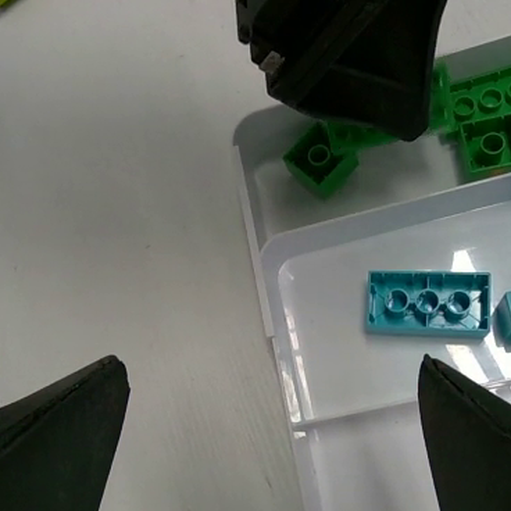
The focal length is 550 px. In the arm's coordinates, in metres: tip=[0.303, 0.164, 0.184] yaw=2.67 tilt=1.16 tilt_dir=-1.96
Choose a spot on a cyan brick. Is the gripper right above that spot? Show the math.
Cyan brick: at (426, 304)
Where the gripper would land: (339, 416)
Offset right in the image ≈ 0.050 m
Offset up in the image ≈ 0.059 m
Image right, in the arm's axes = (cos(yaw), sin(yaw)) = (cos(2.67), sin(2.67)) = (-0.891, 0.454)
Image up, in the arm's axes = (-sin(yaw), cos(yaw)) = (-0.454, -0.891)
Move = offset right * image right + offset up * image up = 0.050 * (-0.891, 0.454) + 0.059 * (-0.454, -0.891) = (-0.071, -0.030) m
Target = tip + move = (0.303, 0.164) + (-0.071, -0.030) = (0.232, 0.134) m
Length of the move = sqrt((-0.071)^2 + (-0.030)^2) = 0.077 m
Lined up (within 0.02 m)? 0.077 >= 0.02, so no
